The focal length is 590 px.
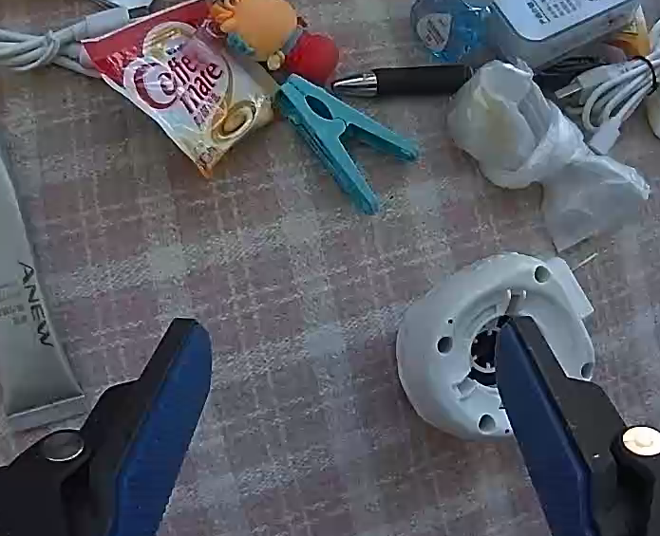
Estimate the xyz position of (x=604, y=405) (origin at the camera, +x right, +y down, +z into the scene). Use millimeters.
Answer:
(43, 24, 85)

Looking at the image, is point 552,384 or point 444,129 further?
point 444,129

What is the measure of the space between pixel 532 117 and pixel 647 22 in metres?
0.135

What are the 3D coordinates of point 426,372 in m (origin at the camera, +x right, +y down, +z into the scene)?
(0.027, 0.030, 0.161)

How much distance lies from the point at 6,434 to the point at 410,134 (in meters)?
0.179

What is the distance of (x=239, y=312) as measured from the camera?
190 mm

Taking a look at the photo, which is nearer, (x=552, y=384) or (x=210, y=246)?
(x=552, y=384)

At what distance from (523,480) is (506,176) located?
0.117 metres

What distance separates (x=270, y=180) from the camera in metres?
0.197

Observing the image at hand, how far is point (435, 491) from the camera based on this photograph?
199mm

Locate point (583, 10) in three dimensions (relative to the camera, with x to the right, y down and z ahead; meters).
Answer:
(0.096, -0.095, 0.189)

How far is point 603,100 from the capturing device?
0.219m

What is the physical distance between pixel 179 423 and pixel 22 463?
0.099 ft

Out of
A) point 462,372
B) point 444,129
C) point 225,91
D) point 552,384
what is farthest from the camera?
point 444,129

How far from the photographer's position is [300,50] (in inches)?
7.48

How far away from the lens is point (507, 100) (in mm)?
190

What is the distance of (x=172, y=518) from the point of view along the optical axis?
176 millimetres

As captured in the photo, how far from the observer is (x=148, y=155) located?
18.7 cm

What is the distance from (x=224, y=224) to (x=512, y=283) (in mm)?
94

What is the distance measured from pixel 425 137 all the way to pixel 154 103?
101 mm

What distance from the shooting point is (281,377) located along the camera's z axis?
0.626ft

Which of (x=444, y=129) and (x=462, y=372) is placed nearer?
(x=462, y=372)

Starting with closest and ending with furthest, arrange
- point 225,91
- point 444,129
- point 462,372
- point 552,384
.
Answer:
point 552,384, point 462,372, point 225,91, point 444,129
